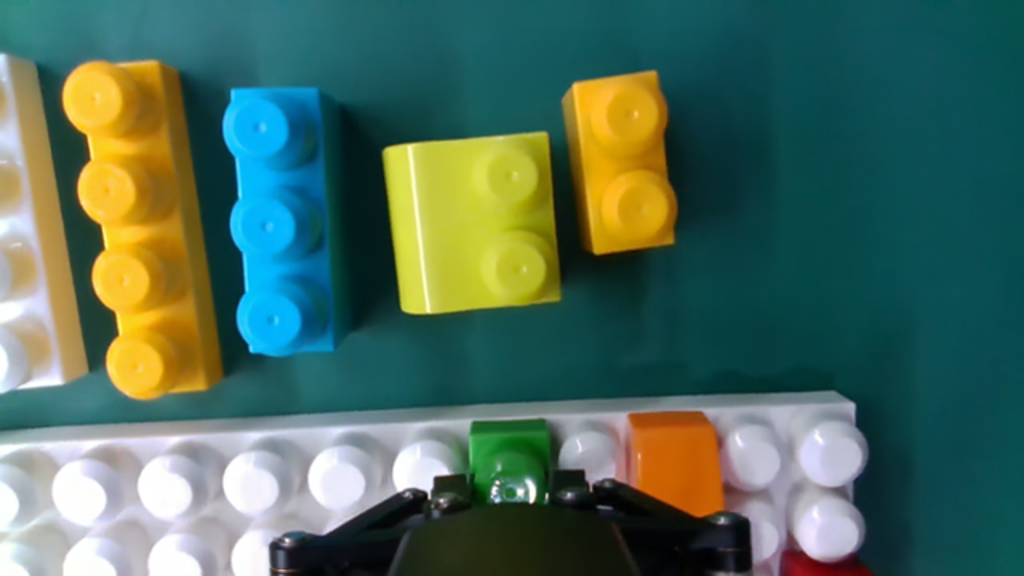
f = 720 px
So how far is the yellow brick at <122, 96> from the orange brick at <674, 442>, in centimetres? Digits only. 23.6
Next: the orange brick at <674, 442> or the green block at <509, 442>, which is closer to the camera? green block
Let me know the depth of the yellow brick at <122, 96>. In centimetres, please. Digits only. 25.5
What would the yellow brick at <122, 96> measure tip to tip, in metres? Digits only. 0.120
